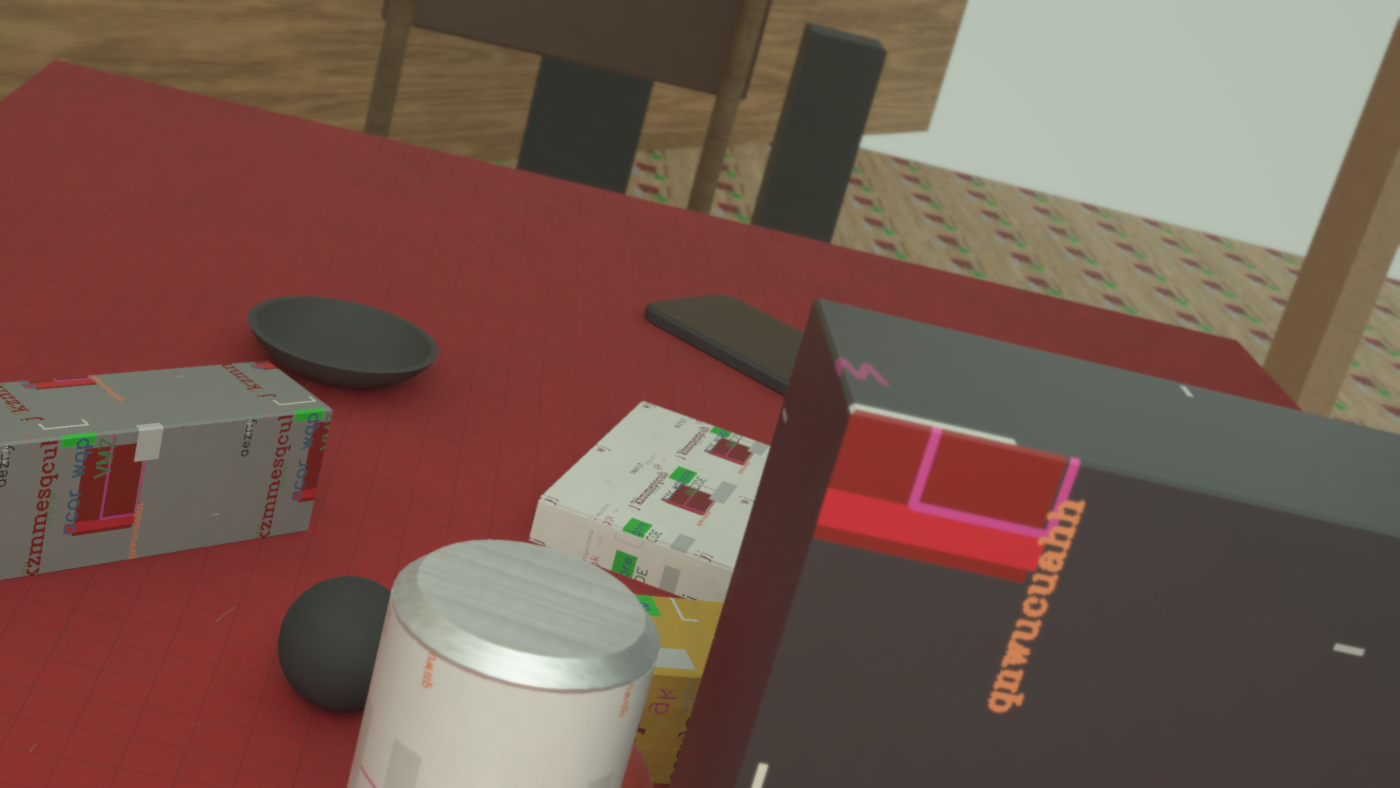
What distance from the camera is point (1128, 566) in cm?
33.6

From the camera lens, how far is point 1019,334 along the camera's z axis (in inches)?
43.61

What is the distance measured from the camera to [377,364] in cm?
79.9

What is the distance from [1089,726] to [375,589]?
25.9cm

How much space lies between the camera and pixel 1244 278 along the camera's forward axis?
194.33 inches

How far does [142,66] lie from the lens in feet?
10.62

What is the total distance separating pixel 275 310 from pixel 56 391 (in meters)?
0.21

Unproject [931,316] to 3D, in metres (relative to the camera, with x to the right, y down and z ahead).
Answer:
(0.134, -0.045, 1.095)

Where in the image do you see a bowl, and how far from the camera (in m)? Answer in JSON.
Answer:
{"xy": [341, 341], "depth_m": 0.812}

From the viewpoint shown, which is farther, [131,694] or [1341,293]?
[1341,293]

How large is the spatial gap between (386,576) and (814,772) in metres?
0.32

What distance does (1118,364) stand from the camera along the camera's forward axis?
1103 mm

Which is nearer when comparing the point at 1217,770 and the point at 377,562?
the point at 1217,770

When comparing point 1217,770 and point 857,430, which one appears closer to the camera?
point 857,430

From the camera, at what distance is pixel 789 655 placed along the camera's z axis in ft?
1.11

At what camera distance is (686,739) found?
1.347ft

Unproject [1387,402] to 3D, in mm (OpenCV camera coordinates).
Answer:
(1518, 19, 4161)

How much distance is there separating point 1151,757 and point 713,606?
0.26 metres
